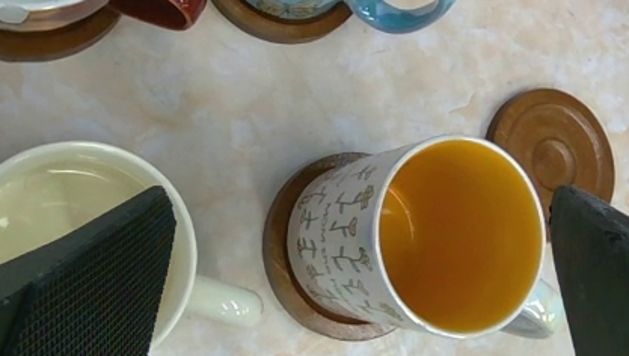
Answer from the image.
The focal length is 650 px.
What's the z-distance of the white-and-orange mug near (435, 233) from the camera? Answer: 368 mm.
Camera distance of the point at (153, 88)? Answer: 366 mm.
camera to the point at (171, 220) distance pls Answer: 152 mm.
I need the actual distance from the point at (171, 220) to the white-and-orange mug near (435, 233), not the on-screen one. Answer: 239 mm.
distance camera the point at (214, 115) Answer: 376 mm.
